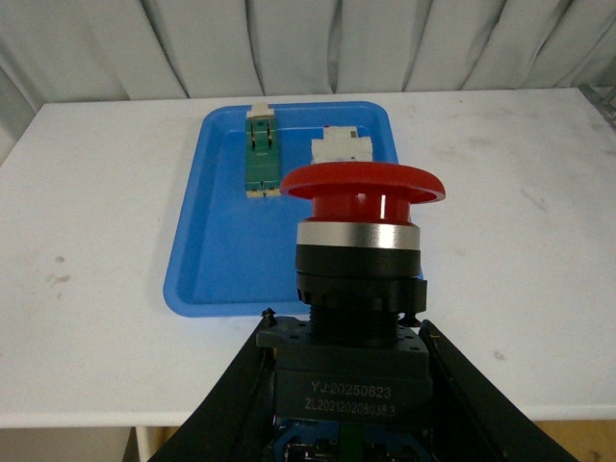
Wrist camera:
**camera distance: the point at (284, 430) less than the point at (594, 231)? True or false?**
true

**Can you see whether the point at (498, 346) or the point at (265, 385) is farther from the camera?**
point at (498, 346)

**checking depth order, the point at (219, 197) or the point at (600, 96) nearer the camera?**
point at (219, 197)

